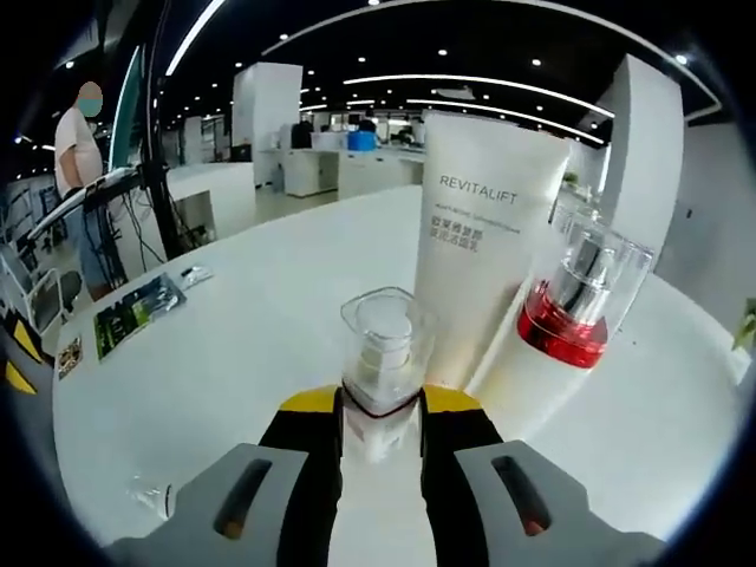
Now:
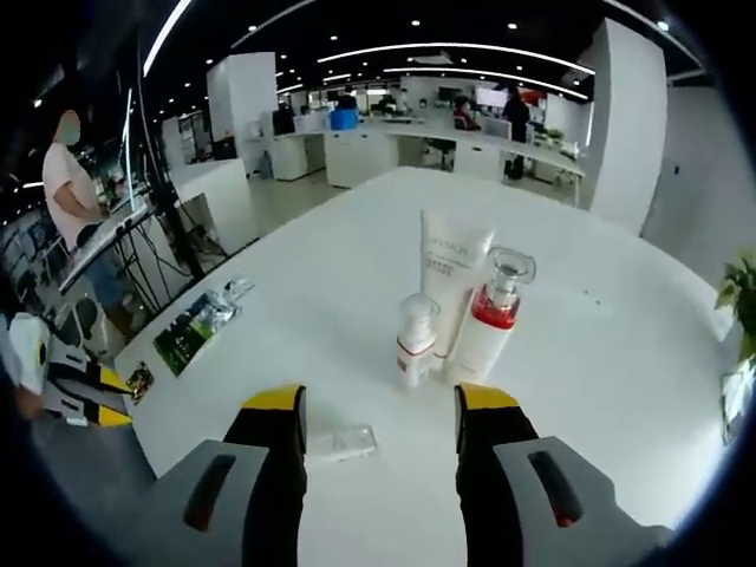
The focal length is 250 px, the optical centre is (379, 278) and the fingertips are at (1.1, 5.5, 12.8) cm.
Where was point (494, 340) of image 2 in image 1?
[554, 386]
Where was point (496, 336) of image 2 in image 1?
[561, 377]
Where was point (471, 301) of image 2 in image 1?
[518, 307]
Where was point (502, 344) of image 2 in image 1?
[568, 393]
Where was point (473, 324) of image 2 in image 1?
[517, 353]
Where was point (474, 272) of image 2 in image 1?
[526, 242]
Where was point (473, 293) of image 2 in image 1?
[520, 291]
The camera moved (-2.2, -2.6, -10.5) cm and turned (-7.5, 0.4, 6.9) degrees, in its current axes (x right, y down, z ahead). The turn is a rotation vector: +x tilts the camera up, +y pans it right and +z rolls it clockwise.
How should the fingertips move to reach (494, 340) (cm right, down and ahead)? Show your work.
In image 1: (554, 386)
Lens distortion: too large to triangulate
Estimated depth ≈ 18.1 cm
Right of the camera ≈ 9.2 cm
Down from the camera ≈ 5.0 cm
From the fingertips = (right, down, depth) - fingertips = (9.2, 5.0, 18.1) - (1.1, 5.5, 12.8) = (8.1, -0.5, 5.3) cm
Between the fingers? no
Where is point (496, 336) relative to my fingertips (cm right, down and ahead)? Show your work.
In image 1: (561, 377)
Lens distortion: too large to triangulate
Estimated depth ≈ 17.7 cm
Right of the camera ≈ 9.2 cm
Down from the camera ≈ 4.5 cm
From the fingertips = (right, down, depth) - fingertips = (9.2, 4.5, 17.7) - (1.1, 5.5, 12.8) = (8.1, -1.0, 4.9) cm
Between the fingers? no
